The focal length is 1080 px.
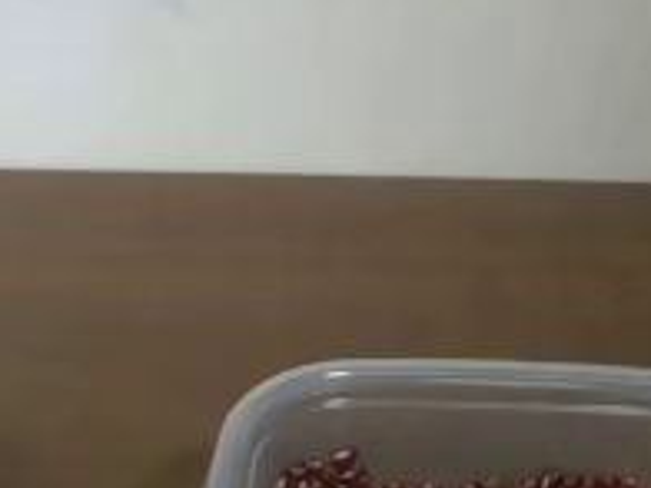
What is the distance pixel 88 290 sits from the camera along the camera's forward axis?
1.645ft

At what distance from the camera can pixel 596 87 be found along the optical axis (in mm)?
604

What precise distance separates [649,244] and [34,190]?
1.090 feet

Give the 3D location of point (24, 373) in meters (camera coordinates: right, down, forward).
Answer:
(-0.124, 0.054, 0.440)

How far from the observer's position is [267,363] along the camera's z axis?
0.45 meters

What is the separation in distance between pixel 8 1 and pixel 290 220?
7.72 inches

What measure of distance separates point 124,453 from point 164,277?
13.7 cm

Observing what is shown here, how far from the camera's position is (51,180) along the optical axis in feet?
2.02

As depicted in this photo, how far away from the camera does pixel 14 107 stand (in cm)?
61.4

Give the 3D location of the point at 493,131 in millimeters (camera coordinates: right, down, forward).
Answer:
(94, -63, 616)

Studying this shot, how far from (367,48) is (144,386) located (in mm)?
251

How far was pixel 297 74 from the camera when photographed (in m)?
0.60

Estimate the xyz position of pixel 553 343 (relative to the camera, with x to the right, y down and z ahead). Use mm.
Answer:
(98, 44, 470)

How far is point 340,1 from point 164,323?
0.698 ft

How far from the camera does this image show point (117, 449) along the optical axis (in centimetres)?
39.6

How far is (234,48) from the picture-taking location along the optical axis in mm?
598

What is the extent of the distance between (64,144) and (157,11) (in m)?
0.10

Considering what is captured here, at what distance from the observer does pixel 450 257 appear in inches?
21.25
